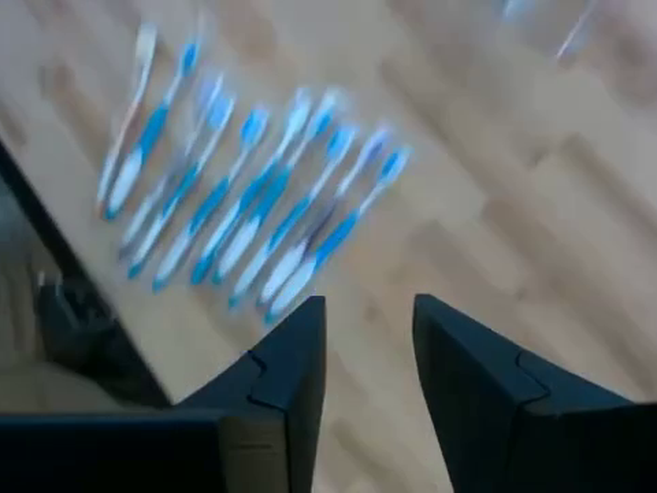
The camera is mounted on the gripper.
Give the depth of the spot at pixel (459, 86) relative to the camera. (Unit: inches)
15 inches.
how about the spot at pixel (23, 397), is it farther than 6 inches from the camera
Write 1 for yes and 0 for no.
1
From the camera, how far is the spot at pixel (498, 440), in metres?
0.07 metres.
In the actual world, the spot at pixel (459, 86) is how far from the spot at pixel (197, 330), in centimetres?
31 centimetres.
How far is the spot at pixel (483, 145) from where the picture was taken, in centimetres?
37 centimetres.
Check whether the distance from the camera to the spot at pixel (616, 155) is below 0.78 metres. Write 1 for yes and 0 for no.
1
